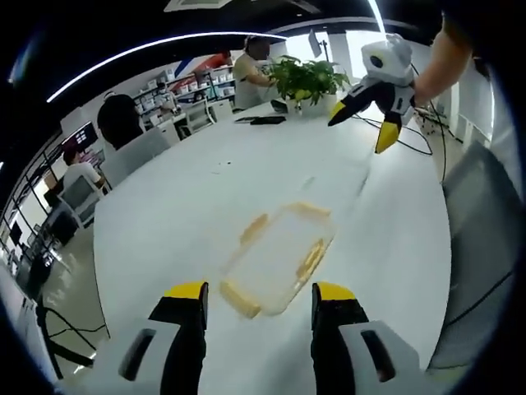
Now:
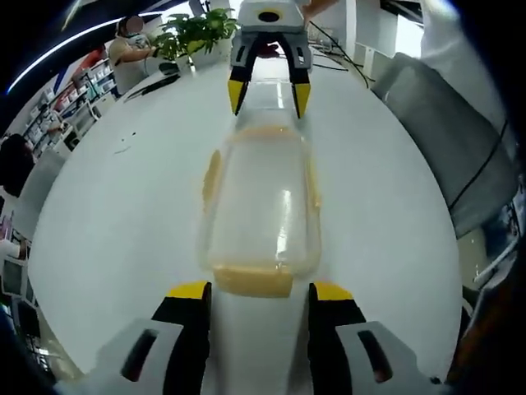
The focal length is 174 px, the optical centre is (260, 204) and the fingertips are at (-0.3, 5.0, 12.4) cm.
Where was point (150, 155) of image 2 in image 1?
[232, 189]
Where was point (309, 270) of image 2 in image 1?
[274, 312]
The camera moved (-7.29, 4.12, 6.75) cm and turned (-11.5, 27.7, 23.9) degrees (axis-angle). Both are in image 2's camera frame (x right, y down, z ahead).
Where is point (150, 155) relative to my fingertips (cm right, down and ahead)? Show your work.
Match in image 1: (232, 189)
Lens distortion: too large to triangulate
Estimated depth ≈ 23.9 cm
Right of the camera ≈ -18.1 cm
Down from the camera ≈ -8.0 cm
Offset = (right, down, depth) - fingertips = (-18.1, -8.0, 23.9) - (-0.3, 5.0, 12.4) = (-17.8, -13.0, 11.5) cm
Between the fingers? no
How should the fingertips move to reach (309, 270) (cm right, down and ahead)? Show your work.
Match in image 1: (274, 312)
Lens distortion: too large to triangulate
Estimated depth ≈ 13.6 cm
Right of the camera ≈ 4.2 cm
Down from the camera ≈ 5.6 cm
Offset = (right, down, depth) - fingertips = (4.2, 5.6, 13.6) - (-0.3, 5.0, 12.4) = (4.5, 0.6, 1.2) cm
Between the fingers? maybe
